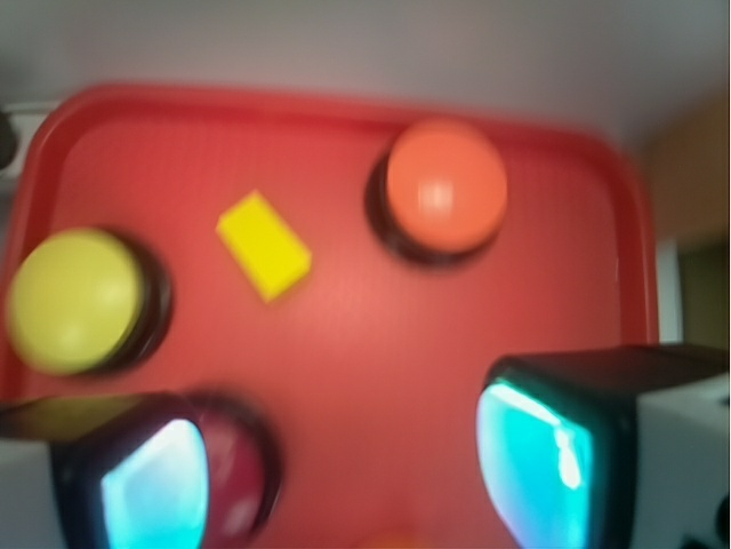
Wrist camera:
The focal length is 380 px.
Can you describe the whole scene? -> A red tray with rounded corners fills most of the view, with a grey surface beyond it. On it are a yellow dome, an orange dome and a dark red dome, along with a small bright yellow block. Two dark gripper fingers with bluish, glowing faces reach in from the lower left and lower right.
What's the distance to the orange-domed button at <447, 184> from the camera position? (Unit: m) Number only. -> 0.213
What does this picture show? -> A gripper's two glowing fingers hang over a red tray holding several coloured domes with dark bases and a small yellow block.
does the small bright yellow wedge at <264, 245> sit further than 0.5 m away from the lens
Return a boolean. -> false
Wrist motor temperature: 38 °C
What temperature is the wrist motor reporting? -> 38 °C
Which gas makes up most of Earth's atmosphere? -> Nitrogen
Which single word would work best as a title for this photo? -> Tray
